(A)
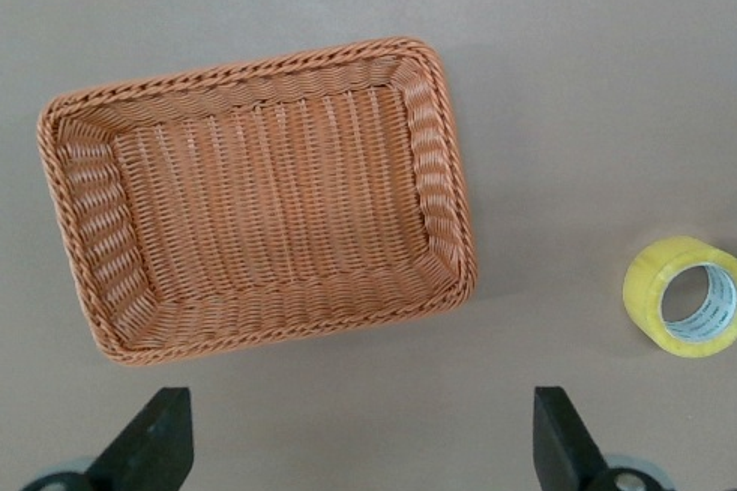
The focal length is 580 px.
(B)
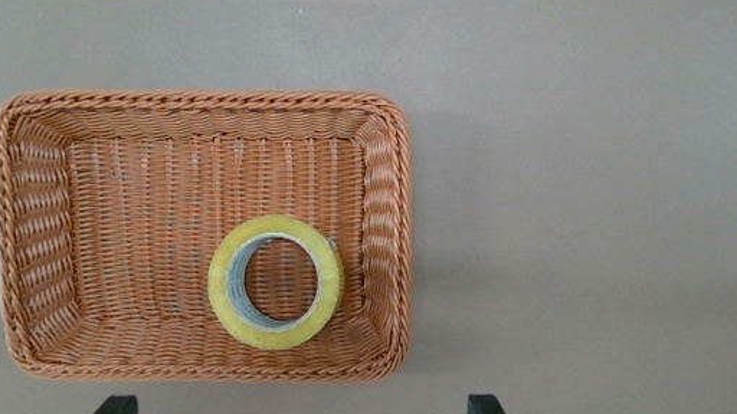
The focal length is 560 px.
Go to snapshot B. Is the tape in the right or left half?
Left
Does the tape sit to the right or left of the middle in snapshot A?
Right
